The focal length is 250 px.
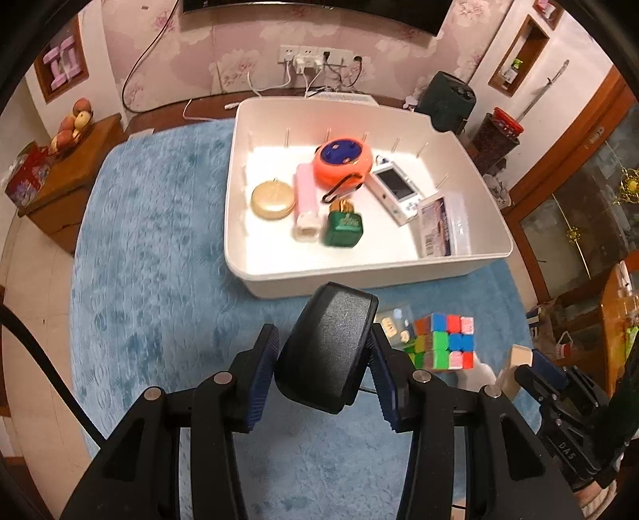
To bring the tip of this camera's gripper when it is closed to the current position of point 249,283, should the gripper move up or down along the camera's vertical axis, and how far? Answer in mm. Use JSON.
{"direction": "up", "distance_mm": 22}

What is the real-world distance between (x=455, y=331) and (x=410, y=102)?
4.337 ft

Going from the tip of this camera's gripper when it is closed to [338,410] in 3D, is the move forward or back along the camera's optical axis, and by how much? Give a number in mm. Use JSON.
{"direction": "back", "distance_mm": 35}

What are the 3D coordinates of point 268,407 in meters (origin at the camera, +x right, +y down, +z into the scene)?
(-0.050, 0.133, 0.203)

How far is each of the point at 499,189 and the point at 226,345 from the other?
1.743m

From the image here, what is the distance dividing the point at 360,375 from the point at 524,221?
6.179 ft

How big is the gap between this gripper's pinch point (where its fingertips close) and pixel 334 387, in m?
0.039

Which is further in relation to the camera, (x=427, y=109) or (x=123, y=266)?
(x=427, y=109)

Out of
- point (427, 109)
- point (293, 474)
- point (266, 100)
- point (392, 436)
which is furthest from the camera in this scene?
point (427, 109)

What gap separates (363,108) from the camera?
11.28 inches

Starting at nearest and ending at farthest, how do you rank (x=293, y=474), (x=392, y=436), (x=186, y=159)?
(x=293, y=474) → (x=392, y=436) → (x=186, y=159)

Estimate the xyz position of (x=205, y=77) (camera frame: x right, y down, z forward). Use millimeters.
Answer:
(-501, -825, 738)

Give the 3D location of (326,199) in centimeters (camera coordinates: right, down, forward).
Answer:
(0.8, -8.5, 29.9)

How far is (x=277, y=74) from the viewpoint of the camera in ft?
2.750

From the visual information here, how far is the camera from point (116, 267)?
0.729ft

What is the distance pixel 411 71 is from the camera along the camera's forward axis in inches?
35.61

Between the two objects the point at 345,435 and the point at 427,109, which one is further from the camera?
the point at 427,109

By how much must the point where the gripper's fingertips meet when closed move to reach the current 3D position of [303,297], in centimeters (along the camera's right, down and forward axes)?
(-1.7, -0.3, 12.2)

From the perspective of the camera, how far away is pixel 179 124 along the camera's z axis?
73.7 cm

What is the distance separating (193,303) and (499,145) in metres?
1.525

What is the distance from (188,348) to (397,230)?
0.284m

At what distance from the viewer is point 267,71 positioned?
80.9 cm

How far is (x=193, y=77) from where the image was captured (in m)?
0.714

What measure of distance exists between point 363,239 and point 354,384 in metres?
0.215

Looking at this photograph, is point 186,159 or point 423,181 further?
point 423,181

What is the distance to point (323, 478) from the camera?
0.590 feet

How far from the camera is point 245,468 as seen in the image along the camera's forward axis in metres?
0.172
